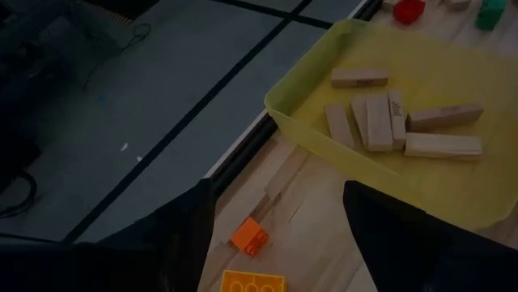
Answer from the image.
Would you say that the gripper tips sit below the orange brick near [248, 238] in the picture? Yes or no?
No
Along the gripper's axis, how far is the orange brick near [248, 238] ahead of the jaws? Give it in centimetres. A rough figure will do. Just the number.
13
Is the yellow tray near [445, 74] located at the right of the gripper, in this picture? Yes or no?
Yes
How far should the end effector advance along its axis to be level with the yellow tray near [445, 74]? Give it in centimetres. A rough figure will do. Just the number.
24
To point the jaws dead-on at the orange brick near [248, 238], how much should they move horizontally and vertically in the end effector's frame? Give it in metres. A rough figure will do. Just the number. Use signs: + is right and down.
(-0.02, 0.13)
